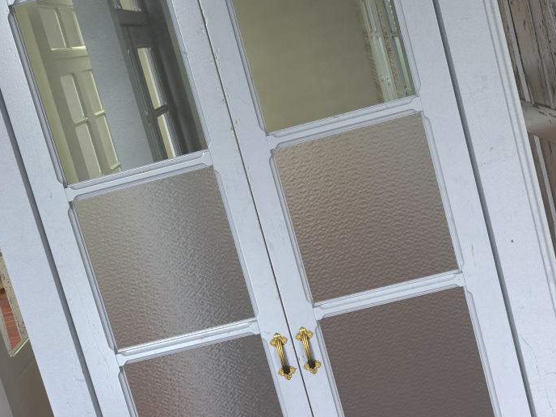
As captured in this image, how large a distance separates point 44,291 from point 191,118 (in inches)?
22.0

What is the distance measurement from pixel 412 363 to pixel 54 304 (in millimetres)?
884

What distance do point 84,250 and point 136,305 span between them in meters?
0.19

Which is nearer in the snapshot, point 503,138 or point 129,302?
point 503,138

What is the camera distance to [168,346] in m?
1.80

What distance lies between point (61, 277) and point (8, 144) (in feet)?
1.14

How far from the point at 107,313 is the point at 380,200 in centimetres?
73

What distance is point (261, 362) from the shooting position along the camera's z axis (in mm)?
1816

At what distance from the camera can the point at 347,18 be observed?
1608mm

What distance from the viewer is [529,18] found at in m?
2.19

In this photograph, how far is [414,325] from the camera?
70.1 inches

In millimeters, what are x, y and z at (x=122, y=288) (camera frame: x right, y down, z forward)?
(-383, 196, 1780)

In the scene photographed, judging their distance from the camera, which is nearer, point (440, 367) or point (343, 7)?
point (343, 7)

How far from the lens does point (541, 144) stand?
8.02ft

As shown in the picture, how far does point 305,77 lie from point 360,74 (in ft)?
0.41

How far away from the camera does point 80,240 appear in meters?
1.75

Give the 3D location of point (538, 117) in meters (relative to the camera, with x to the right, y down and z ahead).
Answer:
(0.86, -0.30, 2.36)

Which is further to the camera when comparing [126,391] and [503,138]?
[126,391]

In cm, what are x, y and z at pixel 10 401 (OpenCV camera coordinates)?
(-117, 84, 319)

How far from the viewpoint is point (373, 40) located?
1.62 metres

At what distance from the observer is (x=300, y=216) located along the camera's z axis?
1724mm

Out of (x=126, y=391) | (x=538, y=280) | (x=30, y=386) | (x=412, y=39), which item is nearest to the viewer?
(x=412, y=39)

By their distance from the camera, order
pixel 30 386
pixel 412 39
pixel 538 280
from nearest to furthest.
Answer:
pixel 412 39, pixel 538 280, pixel 30 386
